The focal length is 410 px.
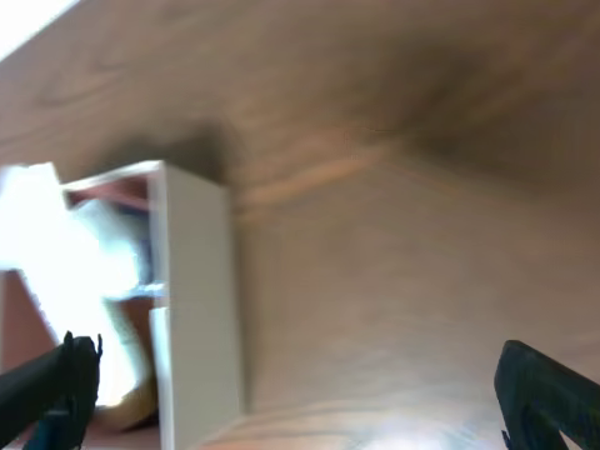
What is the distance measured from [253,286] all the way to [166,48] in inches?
10.33

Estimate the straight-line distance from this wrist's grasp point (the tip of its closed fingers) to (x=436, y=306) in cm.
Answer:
20.7

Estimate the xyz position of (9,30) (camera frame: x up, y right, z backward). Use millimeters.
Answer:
(243, -363, -496)

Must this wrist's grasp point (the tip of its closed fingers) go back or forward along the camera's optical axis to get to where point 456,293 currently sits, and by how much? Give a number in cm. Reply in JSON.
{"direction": "forward", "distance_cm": 17.9}

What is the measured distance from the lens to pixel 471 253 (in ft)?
0.898

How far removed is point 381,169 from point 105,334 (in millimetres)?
244

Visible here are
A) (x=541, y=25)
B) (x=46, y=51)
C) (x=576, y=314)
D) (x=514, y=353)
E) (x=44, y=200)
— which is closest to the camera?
(x=514, y=353)

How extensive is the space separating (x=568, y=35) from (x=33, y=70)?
1.832 feet

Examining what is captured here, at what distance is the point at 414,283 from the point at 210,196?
170 mm

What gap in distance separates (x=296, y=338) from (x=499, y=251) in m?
0.157

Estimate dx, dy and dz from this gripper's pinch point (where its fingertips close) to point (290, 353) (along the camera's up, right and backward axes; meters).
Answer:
(-0.064, -0.006, -0.218)

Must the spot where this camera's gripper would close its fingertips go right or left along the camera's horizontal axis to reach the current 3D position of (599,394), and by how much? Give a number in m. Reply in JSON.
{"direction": "right", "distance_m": 0.052}

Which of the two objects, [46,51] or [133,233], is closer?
[133,233]

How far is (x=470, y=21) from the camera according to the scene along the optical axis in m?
0.295

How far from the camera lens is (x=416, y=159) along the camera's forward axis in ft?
0.973

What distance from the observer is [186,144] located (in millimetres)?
381

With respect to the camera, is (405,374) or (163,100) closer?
(405,374)

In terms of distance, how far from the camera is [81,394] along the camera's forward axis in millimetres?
88

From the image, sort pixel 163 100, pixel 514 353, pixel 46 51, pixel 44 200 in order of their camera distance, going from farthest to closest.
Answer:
pixel 46 51 > pixel 163 100 > pixel 44 200 > pixel 514 353

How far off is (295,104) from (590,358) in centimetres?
27.2

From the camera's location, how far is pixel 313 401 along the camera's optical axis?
0.301 metres

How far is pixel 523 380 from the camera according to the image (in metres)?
0.086

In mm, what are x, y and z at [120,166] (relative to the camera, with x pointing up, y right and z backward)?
(59, -183, -410)

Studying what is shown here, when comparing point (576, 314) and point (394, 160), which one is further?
point (394, 160)

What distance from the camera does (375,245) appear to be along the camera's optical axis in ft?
0.983

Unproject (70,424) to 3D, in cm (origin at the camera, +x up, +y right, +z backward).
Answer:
(-4.2, -4.8, -8.4)

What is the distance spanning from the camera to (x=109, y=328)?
1.005 ft
